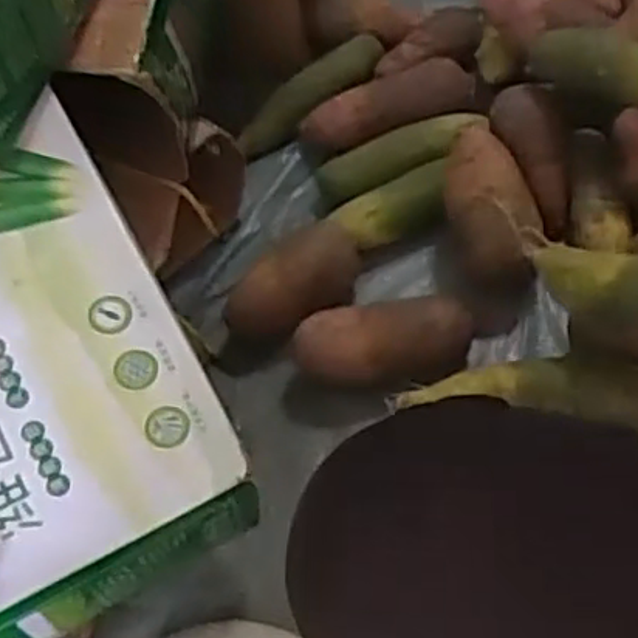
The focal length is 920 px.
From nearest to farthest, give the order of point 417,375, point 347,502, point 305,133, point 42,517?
point 347,502, point 42,517, point 417,375, point 305,133

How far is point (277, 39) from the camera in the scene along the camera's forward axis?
3.384 feet

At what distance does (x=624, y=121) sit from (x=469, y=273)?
0.195 metres

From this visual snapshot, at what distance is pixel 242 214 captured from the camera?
1.006 meters

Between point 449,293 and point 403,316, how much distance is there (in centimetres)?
8.7

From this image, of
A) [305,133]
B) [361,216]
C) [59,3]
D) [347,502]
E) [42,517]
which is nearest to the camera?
[347,502]

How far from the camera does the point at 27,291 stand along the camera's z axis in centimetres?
62.6

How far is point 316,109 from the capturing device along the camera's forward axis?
97.2 centimetres

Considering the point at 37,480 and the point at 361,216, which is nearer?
the point at 37,480

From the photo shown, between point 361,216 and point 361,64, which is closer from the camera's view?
point 361,216

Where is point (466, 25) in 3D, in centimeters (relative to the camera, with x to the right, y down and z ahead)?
(16.5, -32.7, 101.1)

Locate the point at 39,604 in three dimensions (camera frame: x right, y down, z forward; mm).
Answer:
(-166, 172, 573)

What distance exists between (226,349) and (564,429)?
565 mm

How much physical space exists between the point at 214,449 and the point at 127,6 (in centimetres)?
38.0

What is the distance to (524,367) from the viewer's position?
2.318ft

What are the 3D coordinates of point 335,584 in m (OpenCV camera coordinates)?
(0.006, 0.091, 0.316)

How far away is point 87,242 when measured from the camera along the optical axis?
0.650 m

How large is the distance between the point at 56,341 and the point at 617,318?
1.301ft

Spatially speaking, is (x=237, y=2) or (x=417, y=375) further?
(x=237, y=2)

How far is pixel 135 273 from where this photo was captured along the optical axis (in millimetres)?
643

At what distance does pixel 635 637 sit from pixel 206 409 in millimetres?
359

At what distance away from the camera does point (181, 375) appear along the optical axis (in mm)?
612

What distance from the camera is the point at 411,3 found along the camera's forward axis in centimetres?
103.7
